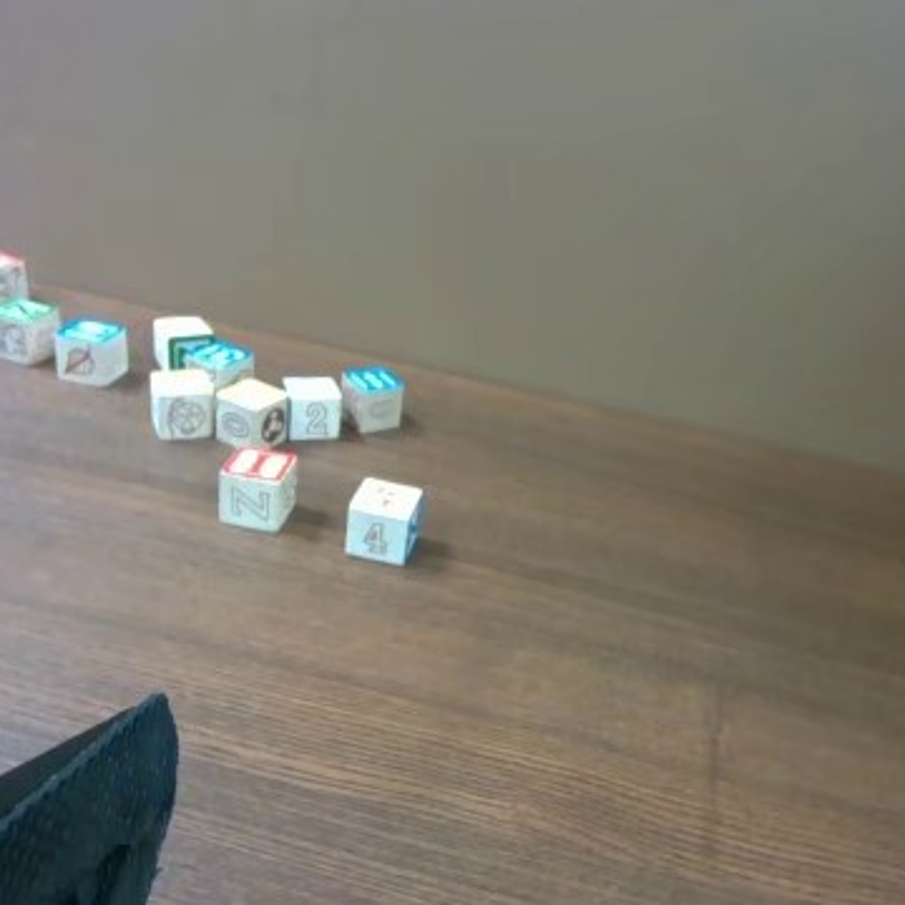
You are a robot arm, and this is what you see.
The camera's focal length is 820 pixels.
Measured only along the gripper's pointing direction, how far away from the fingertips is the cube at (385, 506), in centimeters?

Approximately 27.8cm.

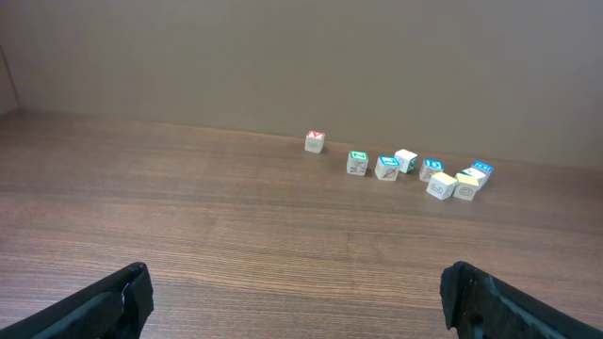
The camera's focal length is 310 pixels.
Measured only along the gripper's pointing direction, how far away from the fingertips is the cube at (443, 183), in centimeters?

Approximately 34.7cm.

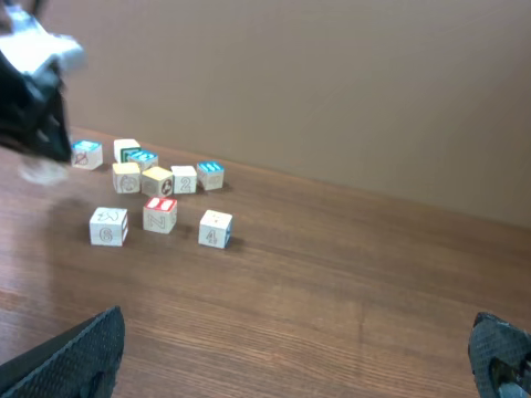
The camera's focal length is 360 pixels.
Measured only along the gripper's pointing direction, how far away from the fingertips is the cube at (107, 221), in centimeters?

Approximately 24.6cm.

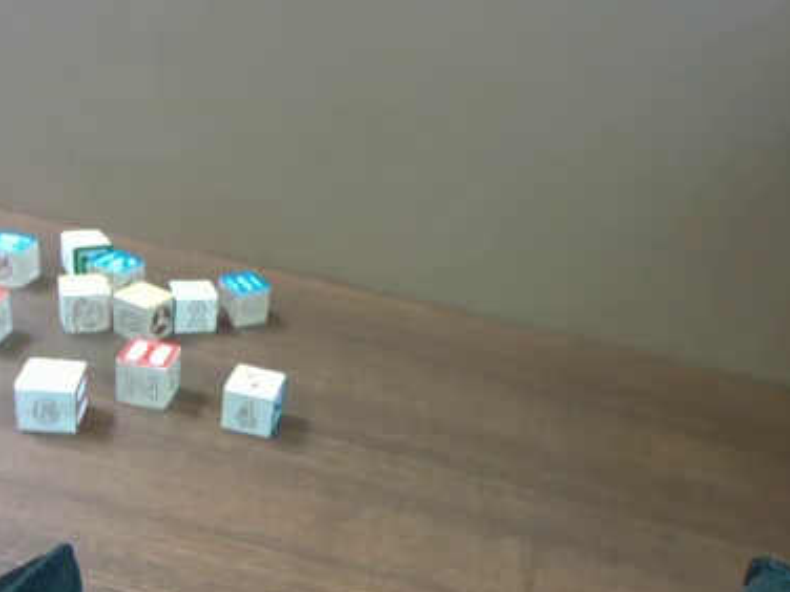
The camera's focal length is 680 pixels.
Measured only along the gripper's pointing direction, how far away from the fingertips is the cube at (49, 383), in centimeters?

Approximately 24.9cm.

